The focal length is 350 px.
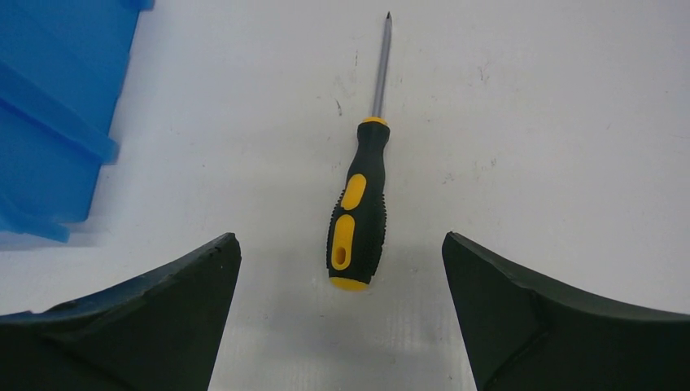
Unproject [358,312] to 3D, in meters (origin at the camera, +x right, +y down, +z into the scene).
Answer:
(0.007, 0.063, 0.195)

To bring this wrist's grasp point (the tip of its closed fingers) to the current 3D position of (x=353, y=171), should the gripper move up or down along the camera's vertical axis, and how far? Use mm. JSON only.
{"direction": "up", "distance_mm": 33}

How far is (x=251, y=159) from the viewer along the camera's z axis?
22.9 centimetres

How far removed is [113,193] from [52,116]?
5.7cm

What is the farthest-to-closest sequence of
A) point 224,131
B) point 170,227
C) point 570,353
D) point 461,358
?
point 224,131, point 170,227, point 461,358, point 570,353

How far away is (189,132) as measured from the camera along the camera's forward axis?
9.41 inches

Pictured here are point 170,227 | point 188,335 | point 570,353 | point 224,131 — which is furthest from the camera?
point 224,131

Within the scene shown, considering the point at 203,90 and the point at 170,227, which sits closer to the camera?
the point at 170,227

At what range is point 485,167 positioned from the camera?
0.714 ft

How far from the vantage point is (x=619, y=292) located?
0.189 m

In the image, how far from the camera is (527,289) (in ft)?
0.280

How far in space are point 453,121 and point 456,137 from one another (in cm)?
1.1

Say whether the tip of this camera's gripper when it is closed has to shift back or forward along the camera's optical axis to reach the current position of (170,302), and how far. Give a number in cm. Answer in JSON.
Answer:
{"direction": "back", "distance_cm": 5.9}

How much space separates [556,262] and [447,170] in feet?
0.263

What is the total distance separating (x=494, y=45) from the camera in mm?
247

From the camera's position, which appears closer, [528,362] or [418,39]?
[528,362]

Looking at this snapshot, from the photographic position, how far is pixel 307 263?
205 mm

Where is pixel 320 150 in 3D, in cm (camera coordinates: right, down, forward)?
(-1.6, -3.1, 22.8)

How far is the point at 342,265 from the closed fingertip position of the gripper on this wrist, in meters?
0.031

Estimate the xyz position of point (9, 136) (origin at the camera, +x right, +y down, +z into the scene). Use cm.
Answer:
(-16.3, -3.0, 16.9)

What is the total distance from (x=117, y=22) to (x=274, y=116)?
0.450 feet

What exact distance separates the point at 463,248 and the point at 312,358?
109 millimetres

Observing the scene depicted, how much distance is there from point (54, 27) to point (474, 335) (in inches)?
10.38

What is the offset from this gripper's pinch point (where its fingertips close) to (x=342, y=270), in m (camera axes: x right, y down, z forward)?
(0.000, 0.018, 0.026)

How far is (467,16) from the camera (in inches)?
10.13

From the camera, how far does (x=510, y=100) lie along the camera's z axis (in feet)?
0.761
